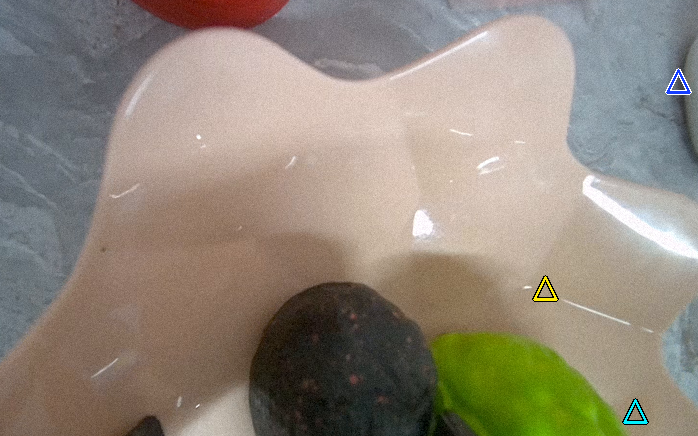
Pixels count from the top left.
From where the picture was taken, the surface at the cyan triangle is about 14.8 centimeters away.
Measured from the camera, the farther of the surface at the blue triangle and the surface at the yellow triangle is the surface at the blue triangle.
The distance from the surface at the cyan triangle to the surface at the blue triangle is 23.1 centimeters.
